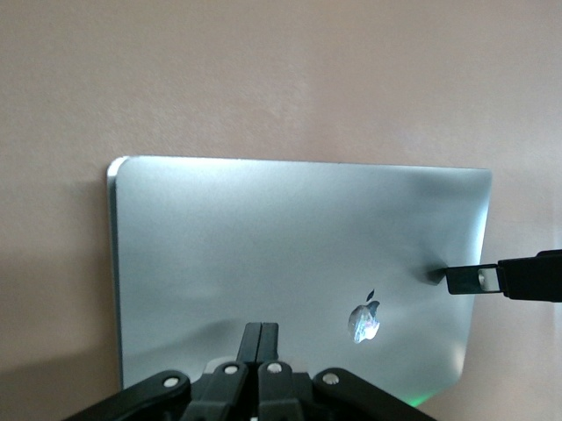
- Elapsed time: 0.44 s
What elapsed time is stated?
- 0.44 s
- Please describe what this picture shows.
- A closed silver laptop bearing a fruit-shaped logo rests on a plain beige surface, with black mechanical parts visible at the bottom and right edges.
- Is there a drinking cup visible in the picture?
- No, there is not.
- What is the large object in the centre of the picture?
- A silver laptop.
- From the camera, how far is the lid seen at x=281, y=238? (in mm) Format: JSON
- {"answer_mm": 221}
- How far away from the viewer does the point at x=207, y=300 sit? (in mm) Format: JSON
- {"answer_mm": 198}
